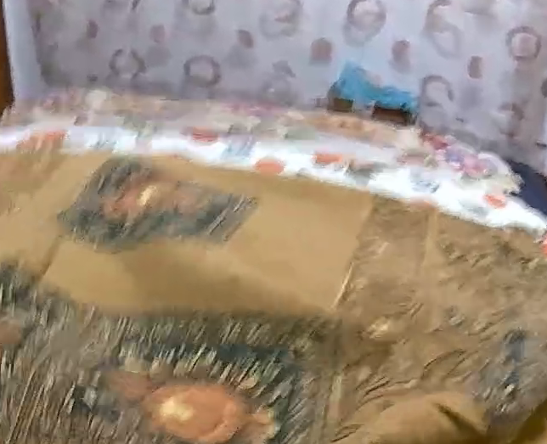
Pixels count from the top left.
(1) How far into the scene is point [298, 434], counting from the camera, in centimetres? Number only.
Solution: 16.8
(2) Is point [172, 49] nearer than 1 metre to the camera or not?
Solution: no
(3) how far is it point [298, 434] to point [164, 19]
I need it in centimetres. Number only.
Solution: 210.8
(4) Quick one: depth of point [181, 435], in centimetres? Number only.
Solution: 16.4
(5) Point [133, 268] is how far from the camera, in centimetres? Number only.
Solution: 25.4
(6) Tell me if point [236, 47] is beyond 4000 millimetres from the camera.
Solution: no
